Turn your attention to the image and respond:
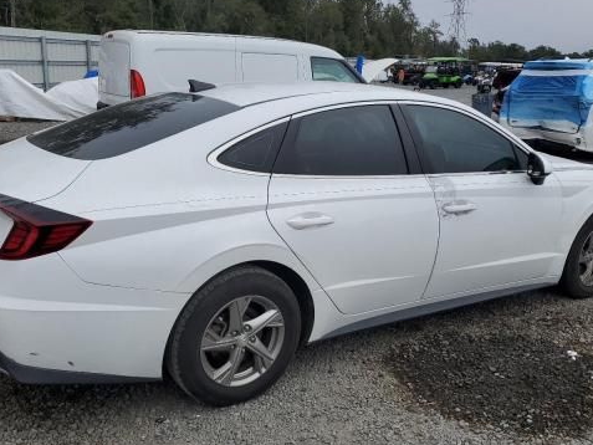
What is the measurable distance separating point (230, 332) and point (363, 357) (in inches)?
41.1

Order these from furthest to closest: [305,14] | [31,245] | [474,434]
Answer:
1. [305,14]
2. [474,434]
3. [31,245]

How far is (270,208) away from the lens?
307 cm

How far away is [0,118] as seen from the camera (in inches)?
563

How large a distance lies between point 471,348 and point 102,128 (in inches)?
97.7

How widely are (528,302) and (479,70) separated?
169 ft

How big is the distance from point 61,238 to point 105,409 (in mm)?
989

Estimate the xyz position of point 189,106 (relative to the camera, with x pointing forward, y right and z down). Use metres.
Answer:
(3.49, -0.58, -0.62)

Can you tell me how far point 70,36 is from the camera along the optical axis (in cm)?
2004

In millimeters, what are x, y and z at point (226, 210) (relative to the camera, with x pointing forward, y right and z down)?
(2935, -316, -53)

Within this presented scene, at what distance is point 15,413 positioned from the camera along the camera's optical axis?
3008 millimetres

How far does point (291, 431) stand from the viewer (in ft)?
9.82

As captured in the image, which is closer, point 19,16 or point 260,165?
point 260,165

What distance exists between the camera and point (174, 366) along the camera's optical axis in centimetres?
290

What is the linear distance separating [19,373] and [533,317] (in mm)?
3309

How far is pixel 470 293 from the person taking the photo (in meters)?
4.02

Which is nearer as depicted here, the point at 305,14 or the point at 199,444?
the point at 199,444

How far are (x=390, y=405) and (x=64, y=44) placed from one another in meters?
19.0

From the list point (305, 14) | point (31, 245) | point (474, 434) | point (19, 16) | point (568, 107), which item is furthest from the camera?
point (305, 14)

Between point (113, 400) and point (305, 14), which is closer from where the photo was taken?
point (113, 400)

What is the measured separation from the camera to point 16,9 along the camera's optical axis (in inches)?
1589

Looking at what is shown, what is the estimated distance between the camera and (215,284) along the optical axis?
2.89m

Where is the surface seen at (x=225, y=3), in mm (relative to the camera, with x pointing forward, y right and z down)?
(53275, -5791, -17904)
